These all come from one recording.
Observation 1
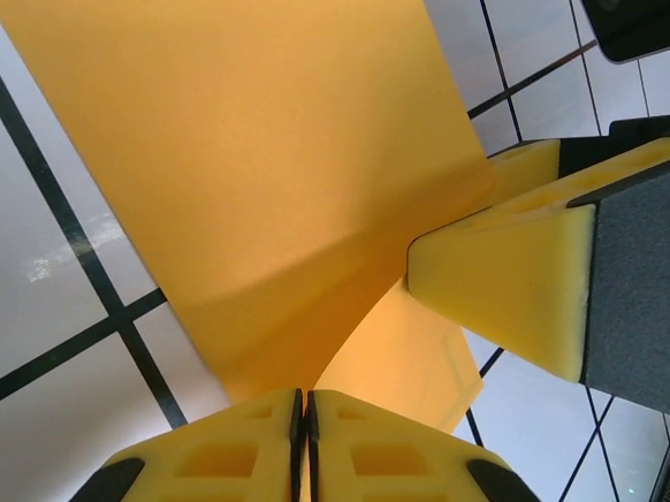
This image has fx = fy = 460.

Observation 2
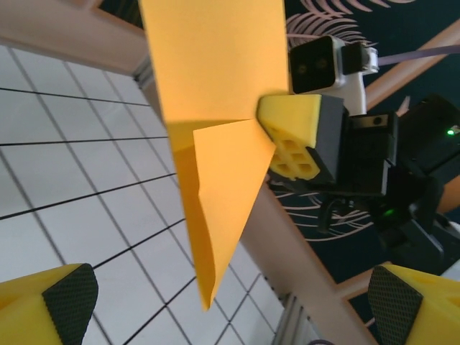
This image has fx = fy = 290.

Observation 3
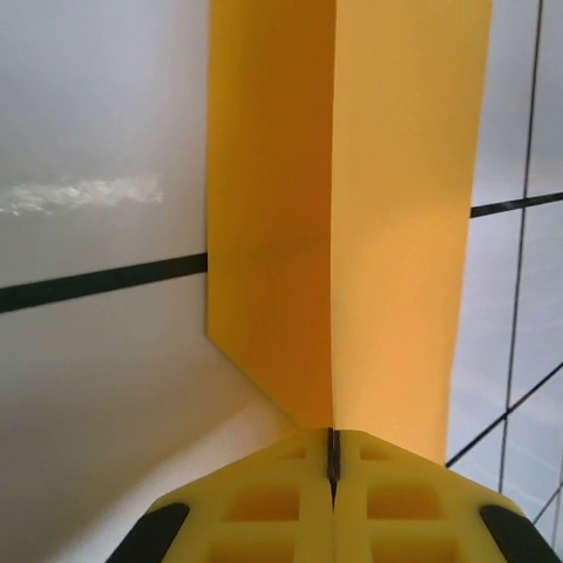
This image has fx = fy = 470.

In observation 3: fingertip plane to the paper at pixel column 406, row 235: 6.0 cm
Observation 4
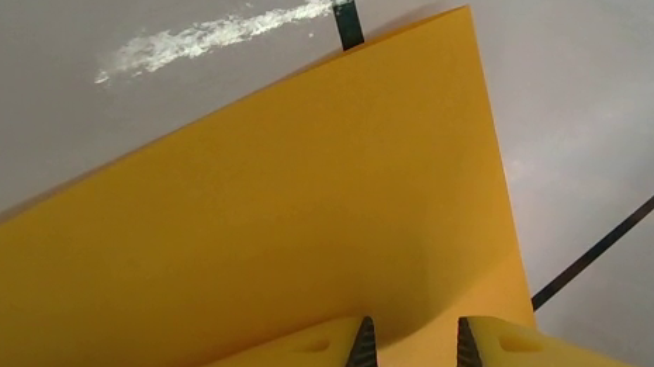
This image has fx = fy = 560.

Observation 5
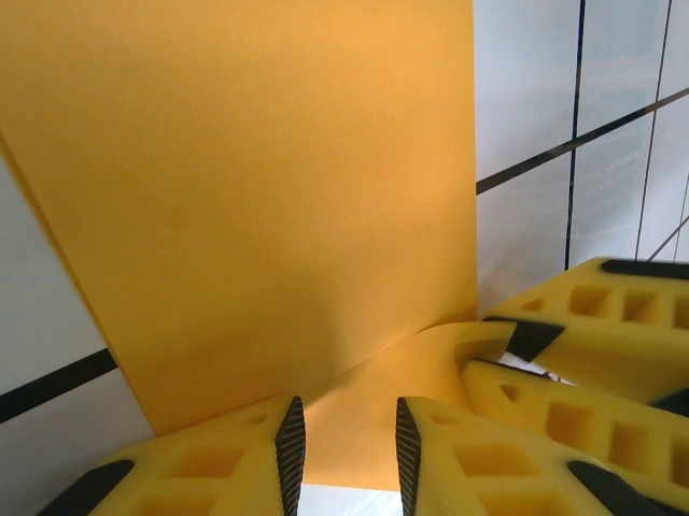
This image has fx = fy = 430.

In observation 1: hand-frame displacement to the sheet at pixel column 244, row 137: left: 1.7 cm, up: 4.3 cm, forward: 5.5 cm
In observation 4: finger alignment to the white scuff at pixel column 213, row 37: left: 2.6 cm, up: 5.2 cm
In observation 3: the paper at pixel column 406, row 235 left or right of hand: right
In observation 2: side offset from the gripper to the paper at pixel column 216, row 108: left: 0.8 cm
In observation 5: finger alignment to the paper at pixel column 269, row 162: left: 1.5 cm, up: 5.4 cm
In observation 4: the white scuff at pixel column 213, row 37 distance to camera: 7.1 cm
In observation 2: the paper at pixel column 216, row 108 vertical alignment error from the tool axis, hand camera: up: 3.6 cm
